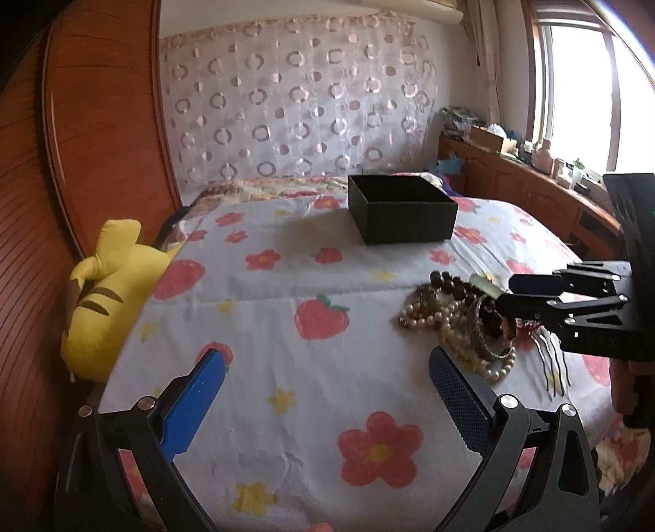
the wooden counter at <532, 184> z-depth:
42 inches
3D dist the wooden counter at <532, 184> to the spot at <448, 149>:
39 inches
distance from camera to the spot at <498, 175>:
53 inches
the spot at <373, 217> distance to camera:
11 inches
